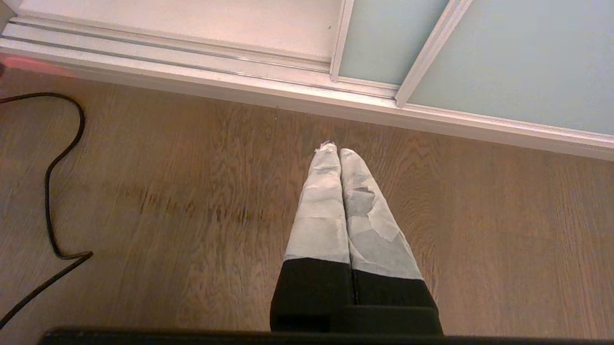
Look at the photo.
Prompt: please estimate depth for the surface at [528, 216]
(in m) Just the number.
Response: 0.767

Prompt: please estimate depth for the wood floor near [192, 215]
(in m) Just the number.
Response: 0.708

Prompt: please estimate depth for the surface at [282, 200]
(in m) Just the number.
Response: 0.735

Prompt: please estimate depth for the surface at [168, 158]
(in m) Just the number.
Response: 0.742

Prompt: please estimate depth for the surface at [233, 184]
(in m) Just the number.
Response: 0.736

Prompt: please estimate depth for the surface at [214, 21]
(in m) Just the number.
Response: 0.757

